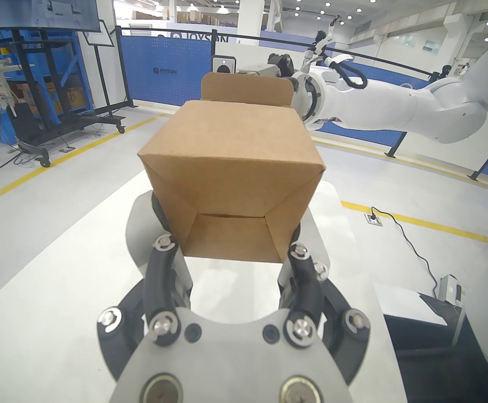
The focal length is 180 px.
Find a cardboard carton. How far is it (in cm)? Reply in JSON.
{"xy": [234, 167], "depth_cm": 8.0}
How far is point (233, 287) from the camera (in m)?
0.30
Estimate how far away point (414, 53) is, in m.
3.06
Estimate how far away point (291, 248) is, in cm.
9.2
